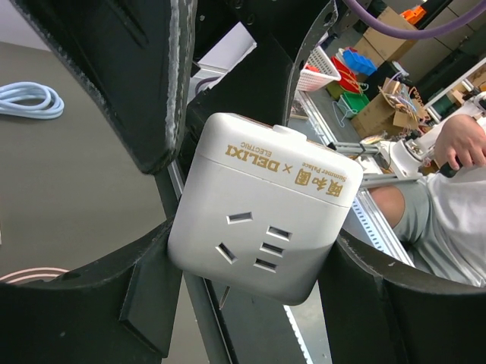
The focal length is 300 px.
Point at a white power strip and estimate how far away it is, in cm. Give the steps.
Position in the image: (266, 204)
Edges: (238, 287), (290, 129)
Span in the image = √((290 - 238)² + (287 - 129)²) = 166 px
True span ≈ 5.9 cm
Depth = focal length · true span / span in the image = 300 · 5.9 / 166 = 10.7 cm
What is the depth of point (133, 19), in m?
0.09
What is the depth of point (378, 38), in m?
3.77
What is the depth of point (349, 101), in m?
3.22
